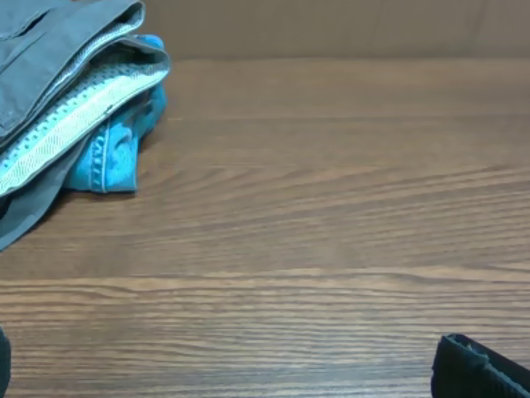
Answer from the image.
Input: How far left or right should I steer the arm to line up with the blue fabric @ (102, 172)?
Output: 9.9 centimeters left
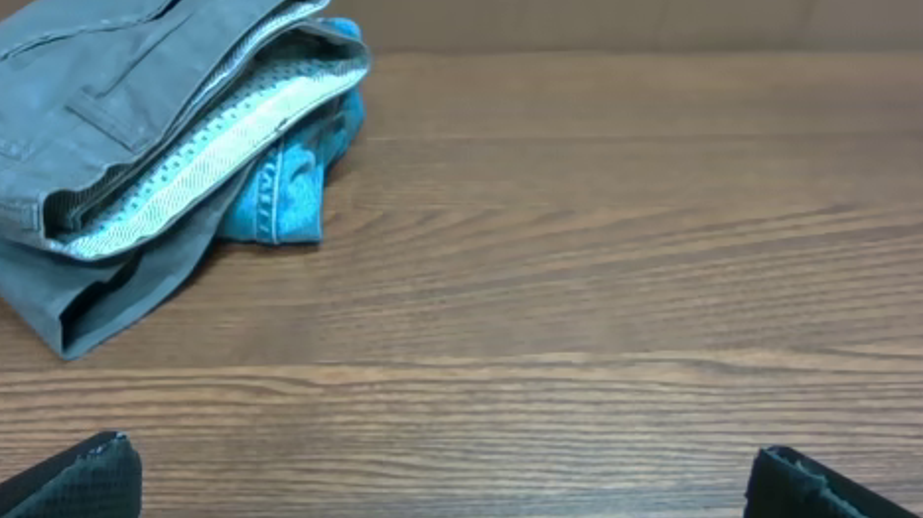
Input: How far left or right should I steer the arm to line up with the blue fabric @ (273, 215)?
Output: 9.9 centimeters left
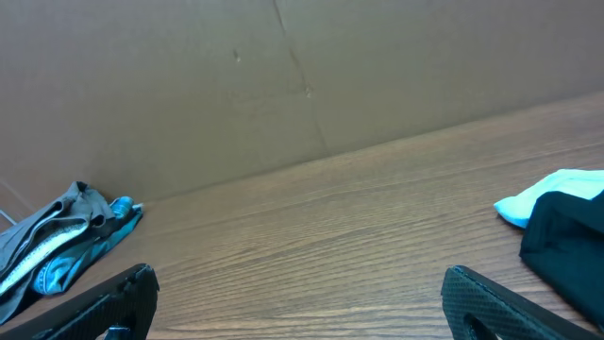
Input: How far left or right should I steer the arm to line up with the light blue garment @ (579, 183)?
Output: 30.0 centimeters right
